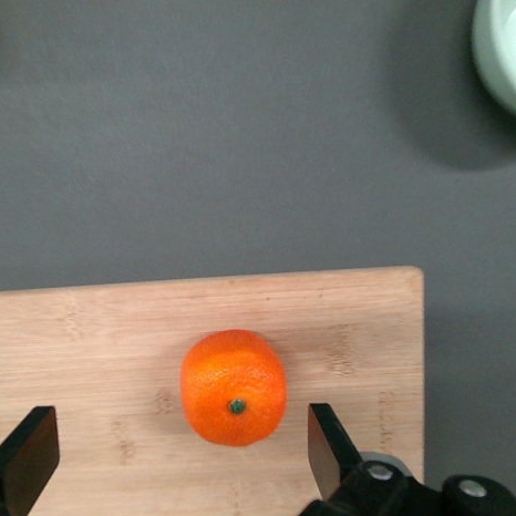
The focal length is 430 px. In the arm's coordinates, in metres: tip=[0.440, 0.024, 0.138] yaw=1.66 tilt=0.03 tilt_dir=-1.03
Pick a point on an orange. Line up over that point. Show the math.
Orange: pixel (234, 381)
Going straight down, the gripper lands at: (197, 363)
Gap right in the picture ≈ 0.021 m
Gap up in the picture ≈ -0.008 m
Picture right, in the arm's axes = (cos(yaw), sin(yaw)) = (cos(1.66), sin(1.66)) = (-0.089, 0.996)
Picture up, in the arm's axes = (-sin(yaw), cos(yaw)) = (-0.996, -0.089)
Move = gap right × picture right + gap up × picture up = 0.021 × (-0.089, 0.996) + (-0.008) × (-0.996, -0.089) = (0.006, 0.022) m
Target = tip + move = (0.440, 0.024) + (0.006, 0.022) = (0.446, 0.046) m
Length of the move = √(0.006² + 0.022²) = 0.023 m
Lined up before the move (within 0.02 m)? 0.023 ≥ 0.02, so no
